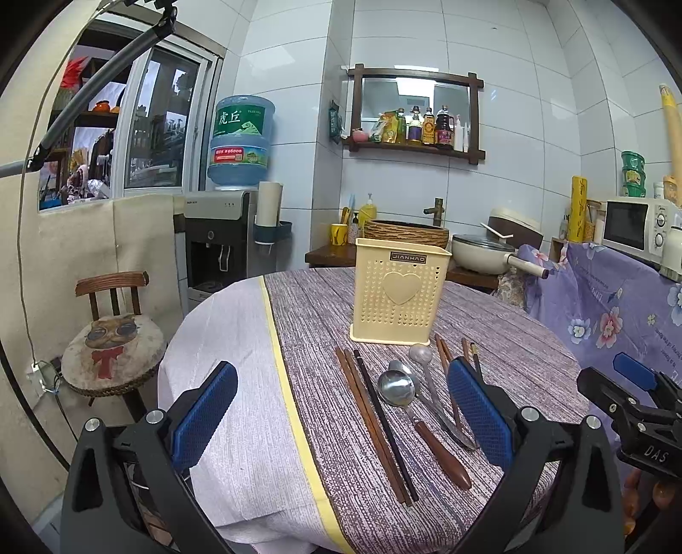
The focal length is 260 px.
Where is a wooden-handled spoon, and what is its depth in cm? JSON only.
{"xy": [422, 426], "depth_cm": 23.0}
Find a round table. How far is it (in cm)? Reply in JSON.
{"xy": [324, 426], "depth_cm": 23.4}
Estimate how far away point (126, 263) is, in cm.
69.3
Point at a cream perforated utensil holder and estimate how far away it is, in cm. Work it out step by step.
Position in the image: (400, 294)
Opposite edges: (354, 289), (440, 295)
Size in the image = sqrt((440 - 354)**2 + (295 - 289)**2) = 86 px
Real size ~ 13.0 cm
Depth = focal length * real size / size in the image = 260 * 13.0 / 86 = 39.3 cm
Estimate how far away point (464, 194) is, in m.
1.23
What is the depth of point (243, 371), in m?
0.30
